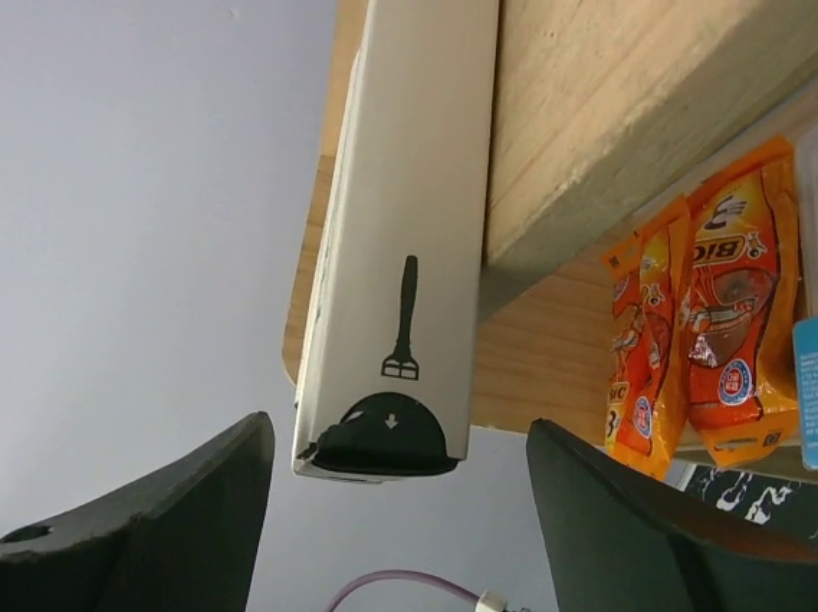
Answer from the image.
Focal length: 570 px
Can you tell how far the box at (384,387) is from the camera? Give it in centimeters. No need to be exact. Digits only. 12
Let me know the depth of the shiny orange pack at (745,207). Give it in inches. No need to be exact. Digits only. 12
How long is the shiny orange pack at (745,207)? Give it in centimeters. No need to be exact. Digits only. 17
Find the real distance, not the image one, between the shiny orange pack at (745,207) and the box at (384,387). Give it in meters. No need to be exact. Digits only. 0.28
